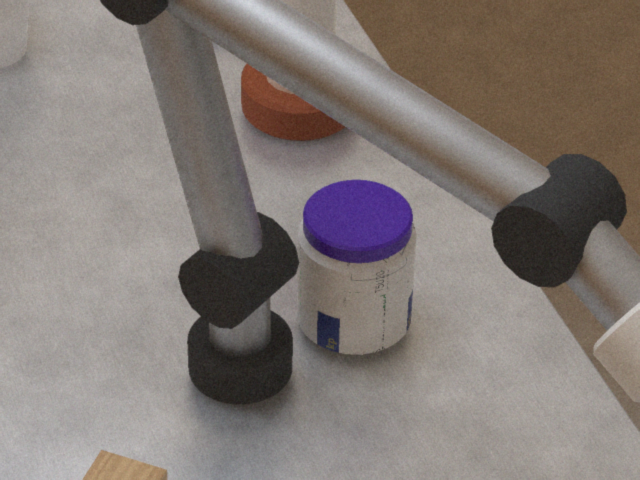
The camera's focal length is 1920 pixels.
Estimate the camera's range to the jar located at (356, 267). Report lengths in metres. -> The jar located at (356, 267) sits about 1.32 m away.
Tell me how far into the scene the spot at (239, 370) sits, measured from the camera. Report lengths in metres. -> 1.32 m.
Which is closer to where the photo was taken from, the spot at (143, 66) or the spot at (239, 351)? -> The spot at (239, 351) is the nearer one.
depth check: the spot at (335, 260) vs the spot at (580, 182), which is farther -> The spot at (335, 260) is deeper.
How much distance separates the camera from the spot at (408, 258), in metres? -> About 1.34 m.
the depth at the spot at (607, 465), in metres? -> About 1.30 m from the camera.
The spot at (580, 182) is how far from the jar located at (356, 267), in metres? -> That's roughly 0.25 m.
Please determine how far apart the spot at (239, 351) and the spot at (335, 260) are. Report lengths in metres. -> That's roughly 0.09 m.
